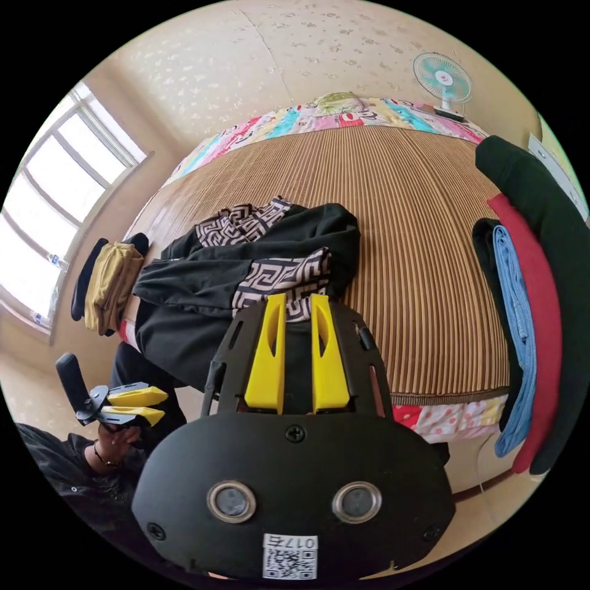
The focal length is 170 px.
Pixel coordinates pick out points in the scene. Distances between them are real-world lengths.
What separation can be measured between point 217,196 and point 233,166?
205 mm

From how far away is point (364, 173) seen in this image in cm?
31.5

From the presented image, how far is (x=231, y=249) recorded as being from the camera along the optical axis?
299mm

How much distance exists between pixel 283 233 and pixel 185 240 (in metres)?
0.250

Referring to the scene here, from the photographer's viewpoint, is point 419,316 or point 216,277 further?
point 216,277

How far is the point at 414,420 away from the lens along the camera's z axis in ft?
0.494

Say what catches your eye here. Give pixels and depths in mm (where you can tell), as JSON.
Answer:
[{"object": "black shirt", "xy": [184, 279], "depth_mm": 301}, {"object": "mat", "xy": [418, 246], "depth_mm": 220}, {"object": "fan", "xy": [442, 74]}, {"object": "mustard garment", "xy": [107, 283]}]

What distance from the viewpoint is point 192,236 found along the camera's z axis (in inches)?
13.94

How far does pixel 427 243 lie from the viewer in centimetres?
21.8

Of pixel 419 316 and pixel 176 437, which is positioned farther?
pixel 419 316

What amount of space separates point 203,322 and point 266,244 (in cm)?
16.8

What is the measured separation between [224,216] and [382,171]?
0.392 meters

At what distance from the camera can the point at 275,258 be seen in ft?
0.868

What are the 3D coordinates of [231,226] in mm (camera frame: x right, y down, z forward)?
(-130, -157, 323)

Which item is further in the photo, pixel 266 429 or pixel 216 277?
pixel 216 277

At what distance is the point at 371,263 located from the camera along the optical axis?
0.234 meters

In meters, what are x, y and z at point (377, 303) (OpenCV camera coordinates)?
(0.109, 0.001, 0.211)

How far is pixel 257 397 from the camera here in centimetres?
6.0
